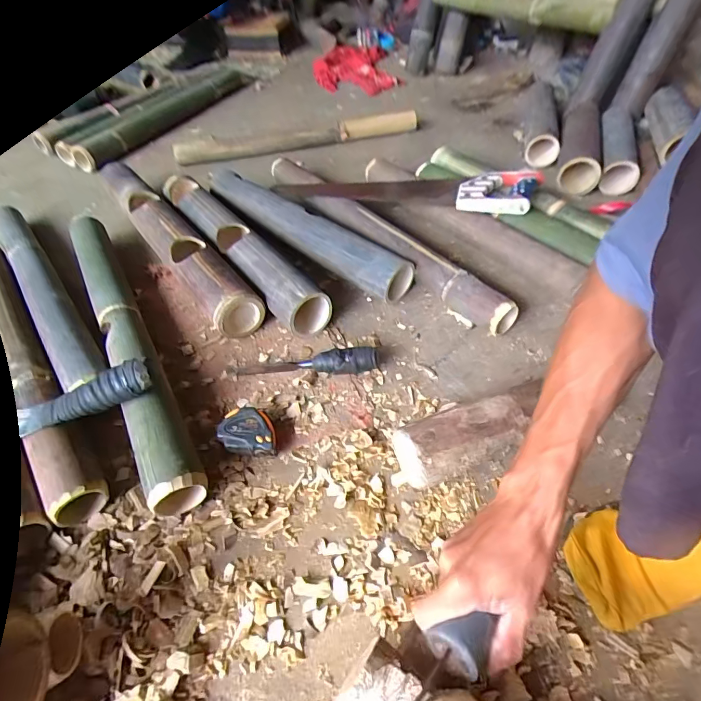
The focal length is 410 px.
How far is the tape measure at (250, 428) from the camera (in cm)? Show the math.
Endpoints: (216, 431), (275, 431)
Actual span ≈ 7.6 cm
Span in the image = 275 - 216 = 59 px
Depth = focal length × actual span / span in the image = 410 × 7.6 / 59 = 52.8 cm
